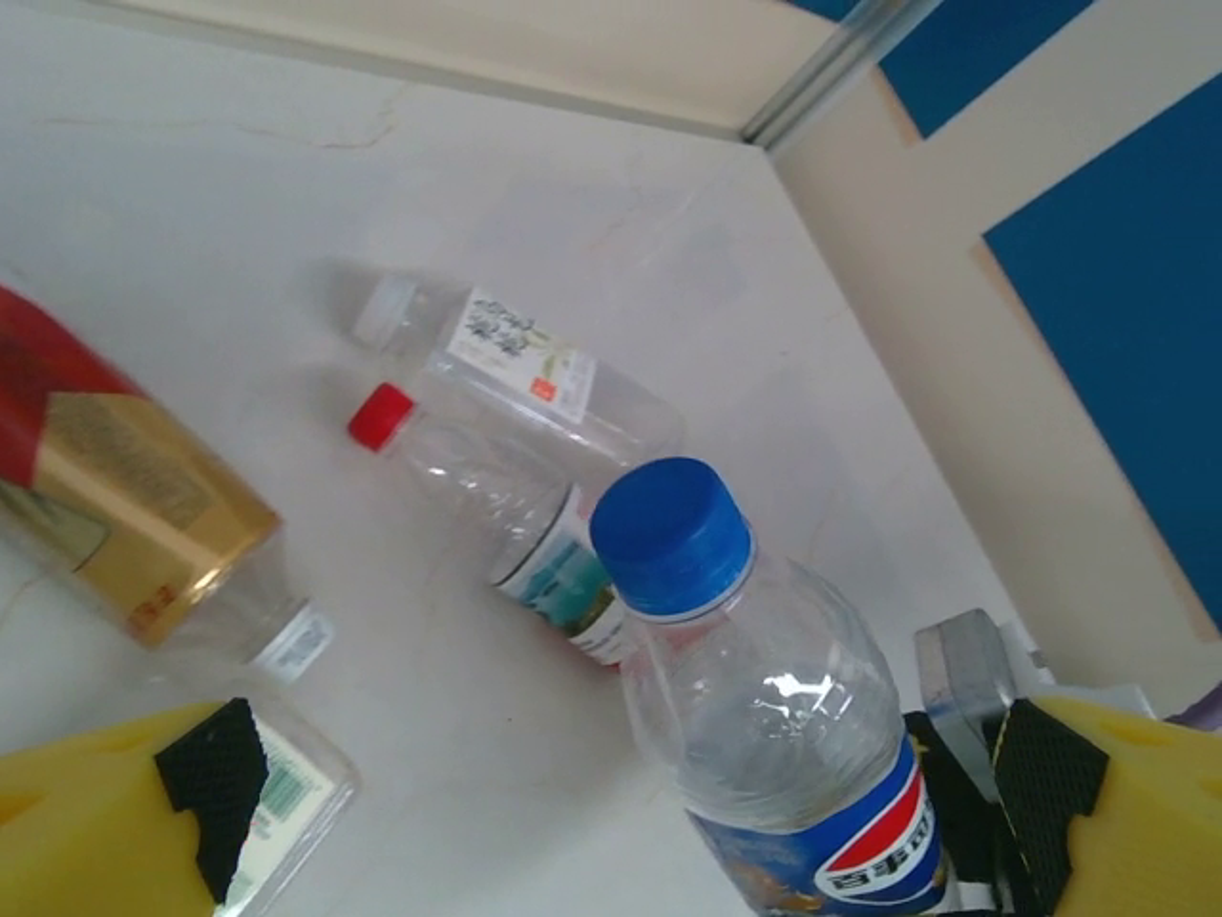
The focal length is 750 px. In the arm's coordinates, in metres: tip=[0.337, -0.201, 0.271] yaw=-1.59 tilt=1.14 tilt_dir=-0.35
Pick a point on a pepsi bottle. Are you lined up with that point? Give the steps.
Pepsi bottle: at (802, 767)
Where the gripper would land, going straight down: (257, 863)
Error right in the picture ≈ 0.089 m
Error up in the picture ≈ 0.015 m
Picture right, in the arm's axes = (cos(yaw), sin(yaw)) = (cos(-1.59), sin(-1.59)) = (-0.019, -1.000)
Picture up, in the arm's axes = (-sin(yaw), cos(yaw)) = (1.000, -0.019)
Move = error right × picture right + error up × picture up = 0.089 × (-0.019, -1.000) + 0.015 × (1.000, -0.019) = (0.013, -0.089) m
Goal = tip + move = (0.337, -0.201) + (0.013, -0.089) = (0.350, -0.290) m
Distance to move = √(0.013² + (-0.089)²) = 0.090 m
Lined up (within 0.02 m)? 0.090 ≥ 0.02, so no
